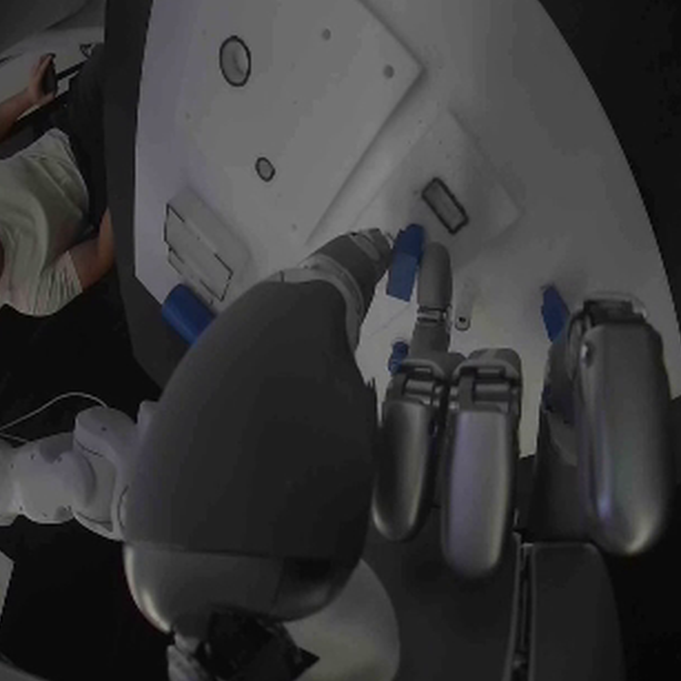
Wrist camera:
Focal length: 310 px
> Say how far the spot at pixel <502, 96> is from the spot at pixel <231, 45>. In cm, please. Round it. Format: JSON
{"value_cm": 13}
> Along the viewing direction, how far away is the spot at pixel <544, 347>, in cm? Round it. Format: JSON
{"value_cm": 16}
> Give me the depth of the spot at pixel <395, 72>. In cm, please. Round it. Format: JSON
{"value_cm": 10}
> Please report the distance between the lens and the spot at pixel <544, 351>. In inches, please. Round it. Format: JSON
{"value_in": 6}
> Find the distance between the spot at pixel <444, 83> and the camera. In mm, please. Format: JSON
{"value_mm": 104}
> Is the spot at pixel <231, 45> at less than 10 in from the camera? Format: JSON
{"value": true}
